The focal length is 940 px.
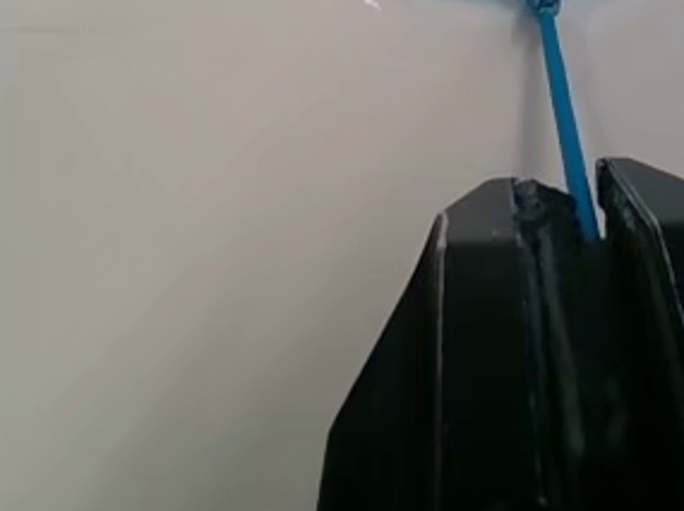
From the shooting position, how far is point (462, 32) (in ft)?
0.524

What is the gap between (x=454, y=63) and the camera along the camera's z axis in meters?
0.157

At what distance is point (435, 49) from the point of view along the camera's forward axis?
15.9 centimetres

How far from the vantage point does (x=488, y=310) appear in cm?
6.7

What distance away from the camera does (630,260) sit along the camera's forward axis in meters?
0.071
